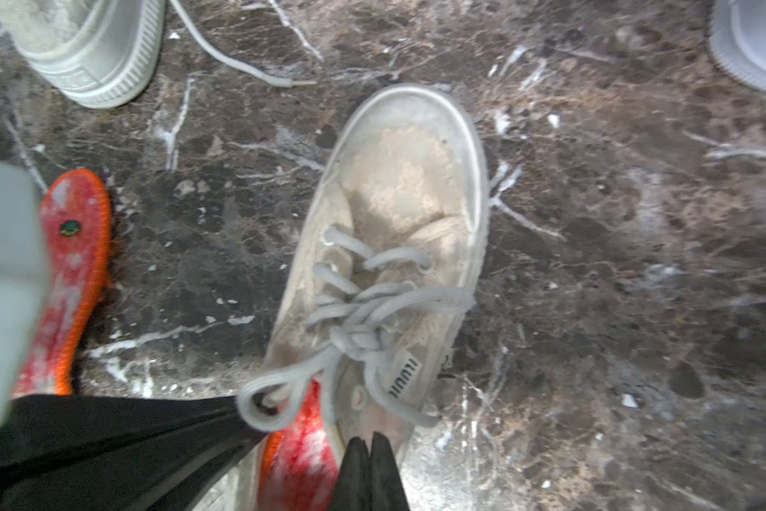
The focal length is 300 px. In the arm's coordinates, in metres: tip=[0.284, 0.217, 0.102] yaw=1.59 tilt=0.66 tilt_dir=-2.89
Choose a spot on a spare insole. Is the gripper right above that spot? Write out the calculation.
Spare insole: pixel (74, 278)
Spot straight below the gripper: (392, 393)
Gap right in the image ≈ -0.221 m
Gap up in the image ≈ 0.067 m
Image right, in the arm's axes = (cos(yaw), sin(yaw)) = (cos(1.59), sin(1.59)) = (-0.019, 1.000)
Image up, in the arm's axes = (-sin(yaw), cos(yaw)) = (-1.000, -0.019)
Move = gap right × image right + gap up × image up = -0.221 × (-0.019, 1.000) + 0.067 × (-1.000, -0.019) = (-0.063, -0.222) m
Goal = tip + move = (0.284, 0.217) + (-0.063, -0.222) = (0.221, -0.005) m
Distance to move = √((-0.063)² + (-0.222)²) = 0.231 m
Lined up (within 0.02 m)? 0.231 ≥ 0.02, so no
